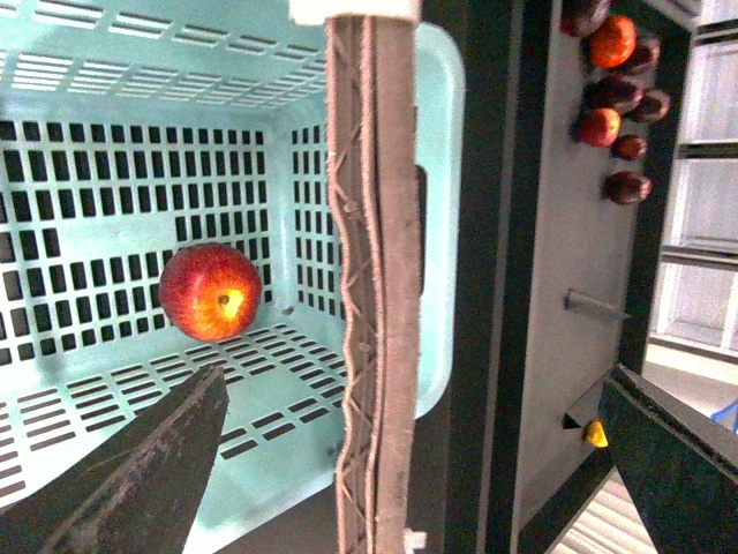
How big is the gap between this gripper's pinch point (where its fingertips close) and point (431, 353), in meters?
0.264

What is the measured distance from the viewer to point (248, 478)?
276 millimetres

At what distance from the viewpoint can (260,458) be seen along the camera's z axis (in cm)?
29.1

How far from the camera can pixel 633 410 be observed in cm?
8.7

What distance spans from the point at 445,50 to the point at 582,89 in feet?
2.530

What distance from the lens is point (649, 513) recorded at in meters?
0.085

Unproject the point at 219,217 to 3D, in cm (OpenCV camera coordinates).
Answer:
(-13.4, -5.9, 41.5)

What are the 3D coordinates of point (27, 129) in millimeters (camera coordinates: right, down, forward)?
(-233, -104, 311)

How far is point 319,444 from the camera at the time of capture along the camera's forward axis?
0.309 meters

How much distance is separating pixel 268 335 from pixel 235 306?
2.62 inches

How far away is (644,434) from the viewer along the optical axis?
0.084m

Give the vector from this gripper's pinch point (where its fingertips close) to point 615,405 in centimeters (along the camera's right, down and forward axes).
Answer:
(4.3, 0.4, -0.6)

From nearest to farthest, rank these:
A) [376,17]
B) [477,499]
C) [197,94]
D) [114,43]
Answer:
[376,17] < [114,43] < [197,94] < [477,499]

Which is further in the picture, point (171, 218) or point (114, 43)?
point (171, 218)

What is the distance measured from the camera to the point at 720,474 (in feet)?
0.223

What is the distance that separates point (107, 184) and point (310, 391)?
224mm

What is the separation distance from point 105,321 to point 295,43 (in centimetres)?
25.8

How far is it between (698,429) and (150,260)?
38.8 centimetres

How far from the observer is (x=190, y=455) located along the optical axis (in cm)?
8.7

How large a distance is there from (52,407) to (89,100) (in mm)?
218

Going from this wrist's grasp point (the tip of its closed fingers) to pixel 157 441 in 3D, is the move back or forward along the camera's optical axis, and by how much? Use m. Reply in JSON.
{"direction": "back", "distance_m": 0.023}

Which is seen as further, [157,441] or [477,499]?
[477,499]

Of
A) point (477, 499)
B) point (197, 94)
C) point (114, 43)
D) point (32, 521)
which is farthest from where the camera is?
point (477, 499)

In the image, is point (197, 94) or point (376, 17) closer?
point (376, 17)

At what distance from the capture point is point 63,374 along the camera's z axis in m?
0.350

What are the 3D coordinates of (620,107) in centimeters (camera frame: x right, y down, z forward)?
(52.5, -36.4, 94.9)

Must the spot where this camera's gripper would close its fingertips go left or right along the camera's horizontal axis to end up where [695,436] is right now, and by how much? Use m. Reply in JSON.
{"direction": "right", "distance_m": 0.045}
